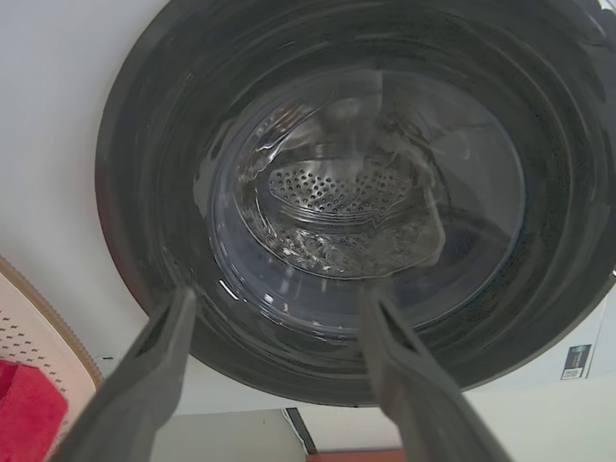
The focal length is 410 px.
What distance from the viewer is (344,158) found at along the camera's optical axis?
386 millimetres

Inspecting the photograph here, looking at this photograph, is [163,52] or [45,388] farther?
[45,388]

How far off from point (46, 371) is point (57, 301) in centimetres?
9.3

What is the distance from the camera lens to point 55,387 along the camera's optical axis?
432 mm

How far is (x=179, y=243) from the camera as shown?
0.393 meters

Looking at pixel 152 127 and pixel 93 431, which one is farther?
pixel 152 127

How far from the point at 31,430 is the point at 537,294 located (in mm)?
533

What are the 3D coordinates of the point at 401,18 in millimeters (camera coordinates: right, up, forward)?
(62, 143, 277)

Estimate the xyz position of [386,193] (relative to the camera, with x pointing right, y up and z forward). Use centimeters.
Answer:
(7.7, 3.7, 40.7)

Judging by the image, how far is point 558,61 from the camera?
0.920 ft

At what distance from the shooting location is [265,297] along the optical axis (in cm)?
45.2

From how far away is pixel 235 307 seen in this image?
44.3cm

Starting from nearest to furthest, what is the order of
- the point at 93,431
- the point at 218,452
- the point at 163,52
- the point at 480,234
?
the point at 93,431 → the point at 163,52 → the point at 480,234 → the point at 218,452

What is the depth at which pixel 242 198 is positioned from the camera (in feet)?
1.305

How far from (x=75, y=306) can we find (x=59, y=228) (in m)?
0.128

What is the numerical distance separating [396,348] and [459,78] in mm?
280

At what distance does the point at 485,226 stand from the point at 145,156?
0.319m

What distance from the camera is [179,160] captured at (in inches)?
13.60

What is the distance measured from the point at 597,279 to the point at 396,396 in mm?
373

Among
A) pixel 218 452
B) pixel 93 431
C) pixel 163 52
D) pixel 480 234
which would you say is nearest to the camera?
pixel 93 431

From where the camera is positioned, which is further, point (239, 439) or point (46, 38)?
point (239, 439)

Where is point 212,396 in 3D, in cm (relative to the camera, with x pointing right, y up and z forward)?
(-14.0, -24.2, 57.0)

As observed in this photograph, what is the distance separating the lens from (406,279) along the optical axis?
0.455m
